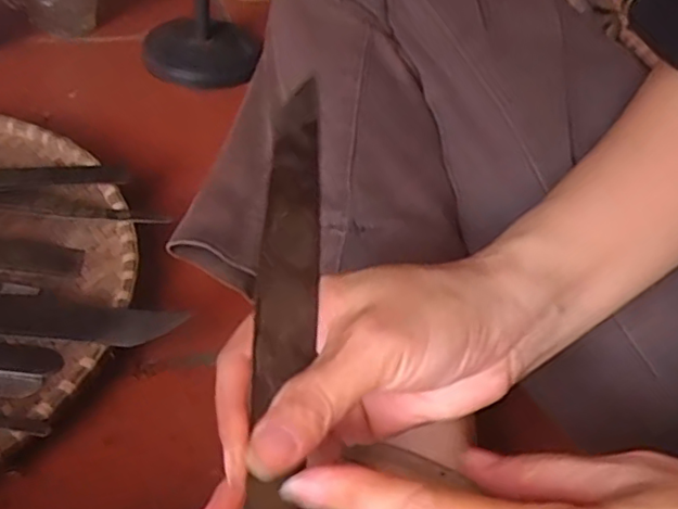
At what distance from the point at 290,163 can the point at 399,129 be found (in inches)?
5.64

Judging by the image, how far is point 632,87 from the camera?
0.382 meters

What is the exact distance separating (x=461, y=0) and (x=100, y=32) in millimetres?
437

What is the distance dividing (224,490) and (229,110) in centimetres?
48.2

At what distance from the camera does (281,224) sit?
0.251m

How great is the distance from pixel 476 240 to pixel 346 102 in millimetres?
103

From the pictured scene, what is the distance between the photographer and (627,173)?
0.282m

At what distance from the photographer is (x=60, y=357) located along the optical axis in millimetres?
393

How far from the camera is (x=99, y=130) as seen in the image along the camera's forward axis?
57.1cm

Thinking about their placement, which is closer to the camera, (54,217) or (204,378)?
(204,378)

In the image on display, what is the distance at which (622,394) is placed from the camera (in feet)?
1.151

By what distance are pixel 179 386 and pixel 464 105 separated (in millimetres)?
224

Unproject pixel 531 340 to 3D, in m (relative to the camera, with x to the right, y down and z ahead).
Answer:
(0.071, 0.032, 0.264)

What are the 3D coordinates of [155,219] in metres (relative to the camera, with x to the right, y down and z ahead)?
(-0.122, -0.023, 0.449)

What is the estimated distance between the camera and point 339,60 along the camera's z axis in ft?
1.279

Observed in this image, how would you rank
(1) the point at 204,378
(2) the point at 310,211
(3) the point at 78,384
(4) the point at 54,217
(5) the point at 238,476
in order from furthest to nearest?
(4) the point at 54,217, (1) the point at 204,378, (3) the point at 78,384, (2) the point at 310,211, (5) the point at 238,476

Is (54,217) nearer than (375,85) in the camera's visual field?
No

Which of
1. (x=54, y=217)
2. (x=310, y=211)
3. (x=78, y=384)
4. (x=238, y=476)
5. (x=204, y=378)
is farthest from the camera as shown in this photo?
(x=54, y=217)

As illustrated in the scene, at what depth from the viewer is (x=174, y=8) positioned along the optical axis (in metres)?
0.801

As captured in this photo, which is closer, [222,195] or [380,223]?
[380,223]

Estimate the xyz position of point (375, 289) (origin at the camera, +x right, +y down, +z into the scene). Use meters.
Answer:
(0.013, 0.012, 0.248)

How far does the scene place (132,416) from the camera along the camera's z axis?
37.6 cm

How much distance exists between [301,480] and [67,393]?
178mm
